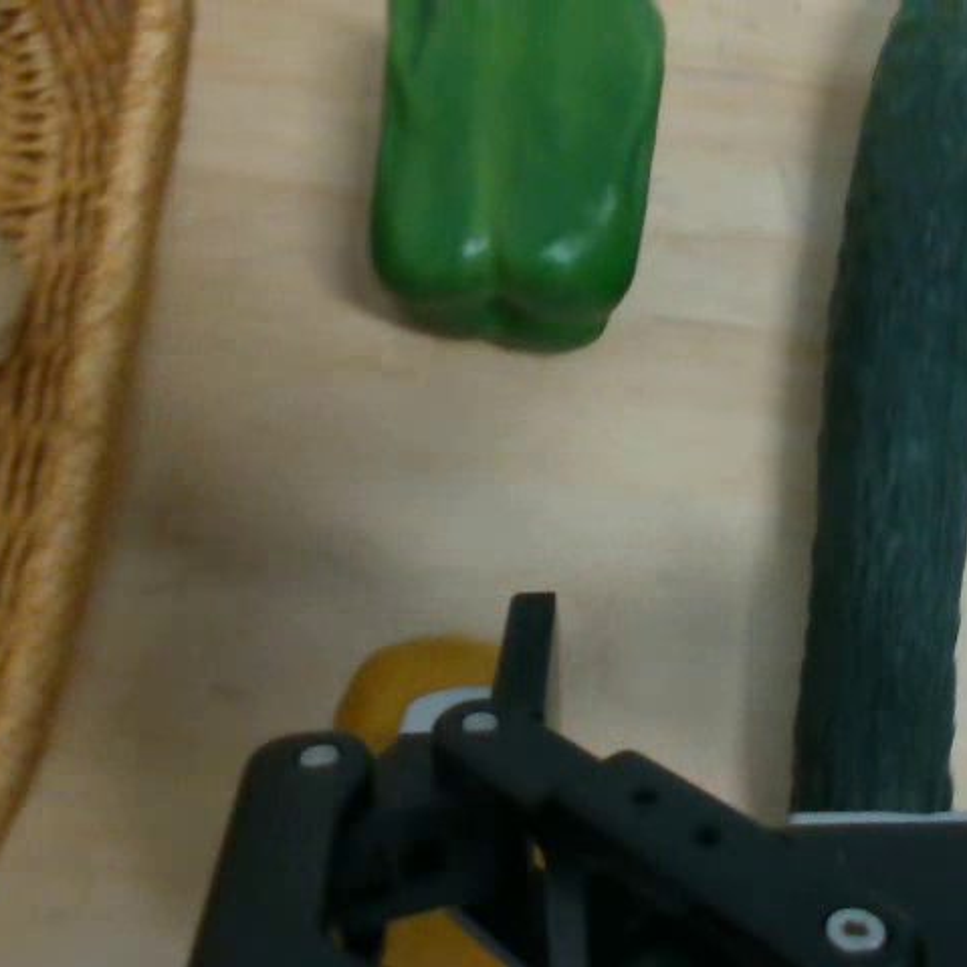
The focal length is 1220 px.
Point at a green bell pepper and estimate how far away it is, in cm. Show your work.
Position in the image: (523, 101)
Edge pixels: (381, 156), (648, 179)
Span in pixels = √((648 − 381)² + (179 − 156)²) = 268 px
Actual span ≈ 5.9 cm
Depth = focal length × actual span ÷ span in pixels = 1220 × 5.9 ÷ 268 = 26.9 cm
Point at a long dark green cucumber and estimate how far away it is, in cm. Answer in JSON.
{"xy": [913, 303], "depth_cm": 28.9}
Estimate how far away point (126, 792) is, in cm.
27.1
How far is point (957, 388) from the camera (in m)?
0.285
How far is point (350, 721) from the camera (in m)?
0.243
